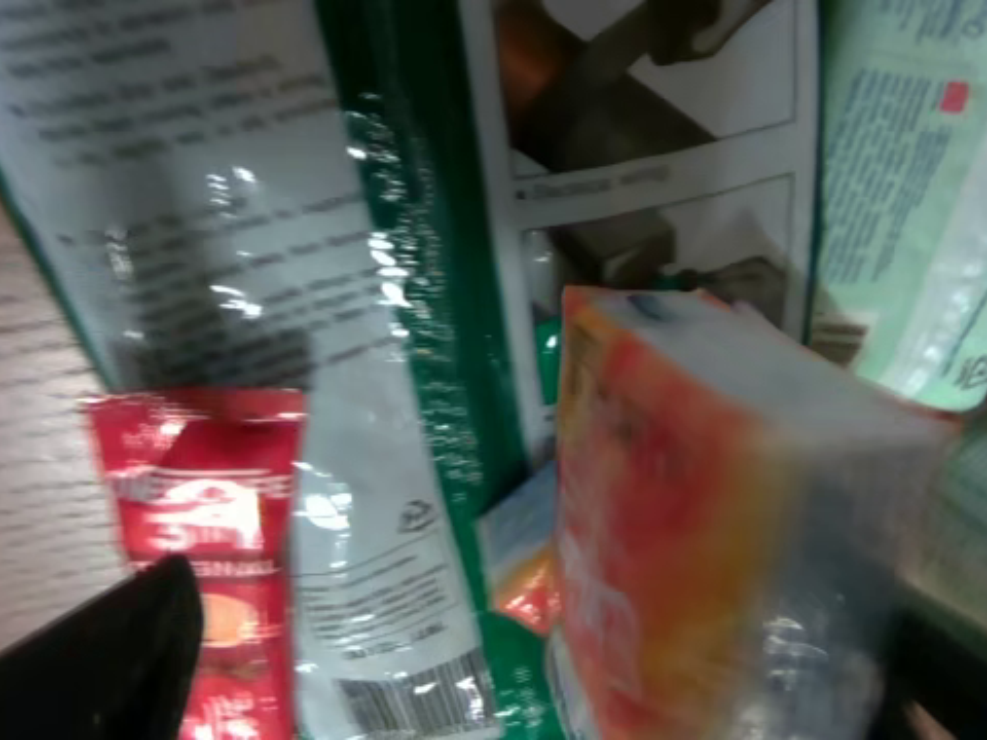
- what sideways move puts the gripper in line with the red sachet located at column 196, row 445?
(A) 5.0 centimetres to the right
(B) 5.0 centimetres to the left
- (B)
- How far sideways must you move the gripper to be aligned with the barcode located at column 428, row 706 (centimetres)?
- 1.6 centimetres to the left
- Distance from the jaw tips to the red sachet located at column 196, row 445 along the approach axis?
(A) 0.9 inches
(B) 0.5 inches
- (A)
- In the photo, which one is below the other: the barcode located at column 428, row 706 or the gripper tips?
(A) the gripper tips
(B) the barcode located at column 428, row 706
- (B)
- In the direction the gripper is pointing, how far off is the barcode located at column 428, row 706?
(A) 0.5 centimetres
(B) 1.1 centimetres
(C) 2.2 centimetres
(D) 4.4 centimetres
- (D)
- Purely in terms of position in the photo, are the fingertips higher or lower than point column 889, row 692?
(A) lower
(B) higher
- (B)
